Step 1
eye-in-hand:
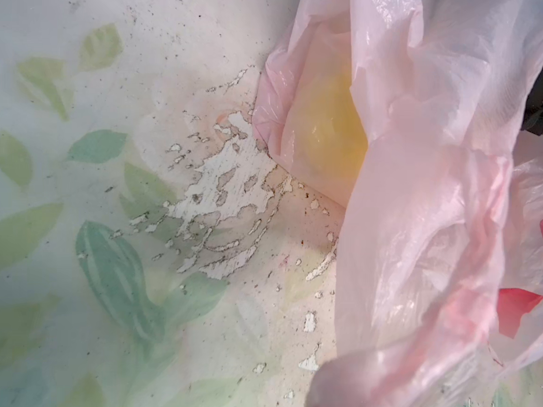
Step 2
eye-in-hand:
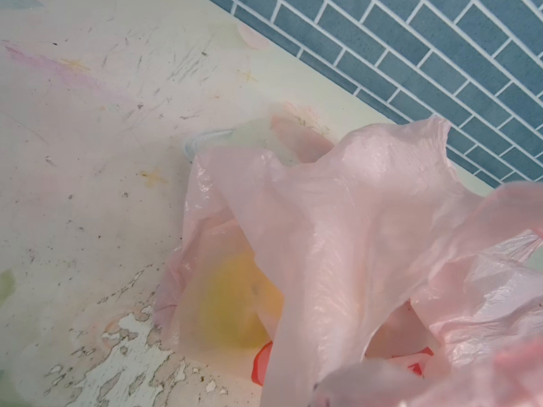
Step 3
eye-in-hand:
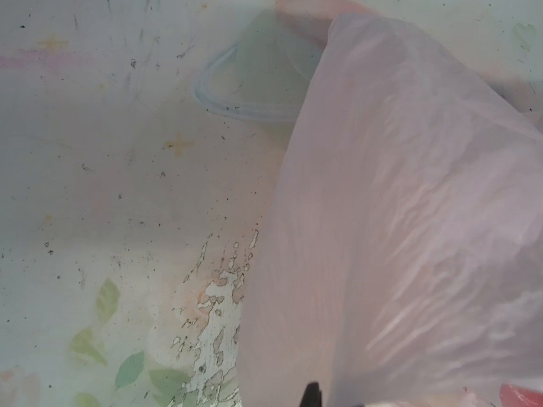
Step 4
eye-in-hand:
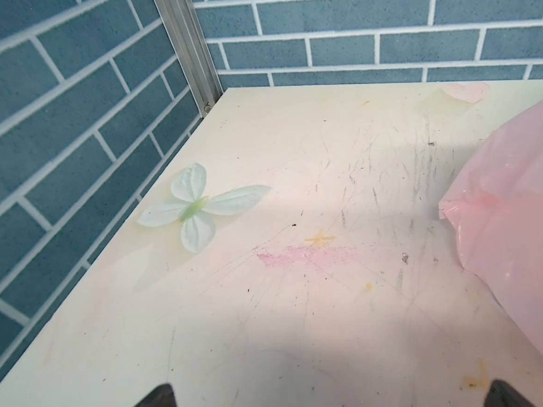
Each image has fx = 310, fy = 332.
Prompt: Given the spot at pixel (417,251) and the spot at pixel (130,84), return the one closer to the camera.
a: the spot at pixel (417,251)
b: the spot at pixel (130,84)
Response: a: the spot at pixel (417,251)

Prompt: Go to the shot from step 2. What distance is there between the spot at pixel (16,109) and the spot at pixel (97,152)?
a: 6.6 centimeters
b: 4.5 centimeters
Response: a: 6.6 centimeters

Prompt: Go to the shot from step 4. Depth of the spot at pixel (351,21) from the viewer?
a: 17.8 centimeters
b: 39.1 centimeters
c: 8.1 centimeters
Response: b: 39.1 centimeters

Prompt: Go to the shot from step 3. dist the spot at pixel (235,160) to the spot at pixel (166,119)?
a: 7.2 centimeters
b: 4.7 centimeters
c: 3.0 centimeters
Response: a: 7.2 centimeters

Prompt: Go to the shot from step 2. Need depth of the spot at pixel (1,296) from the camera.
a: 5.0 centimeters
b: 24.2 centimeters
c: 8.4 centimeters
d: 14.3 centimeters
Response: b: 24.2 centimeters

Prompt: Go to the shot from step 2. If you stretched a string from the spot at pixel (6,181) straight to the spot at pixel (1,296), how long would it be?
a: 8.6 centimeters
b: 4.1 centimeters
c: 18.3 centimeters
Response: a: 8.6 centimeters

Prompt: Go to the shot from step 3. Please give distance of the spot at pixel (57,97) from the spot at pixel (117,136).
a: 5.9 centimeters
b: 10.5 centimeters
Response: a: 5.9 centimeters

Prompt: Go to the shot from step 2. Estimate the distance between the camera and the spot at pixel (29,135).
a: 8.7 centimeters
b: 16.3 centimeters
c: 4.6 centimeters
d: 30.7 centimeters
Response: d: 30.7 centimeters

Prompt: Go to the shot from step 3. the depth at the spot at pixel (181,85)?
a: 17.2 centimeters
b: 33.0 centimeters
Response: b: 33.0 centimeters

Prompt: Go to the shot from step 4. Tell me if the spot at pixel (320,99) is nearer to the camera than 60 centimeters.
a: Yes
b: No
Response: a: Yes

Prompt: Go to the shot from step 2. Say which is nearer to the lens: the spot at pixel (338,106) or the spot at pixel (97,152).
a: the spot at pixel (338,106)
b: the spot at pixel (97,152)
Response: b: the spot at pixel (97,152)

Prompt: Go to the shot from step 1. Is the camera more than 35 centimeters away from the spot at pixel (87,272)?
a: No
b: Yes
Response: a: No

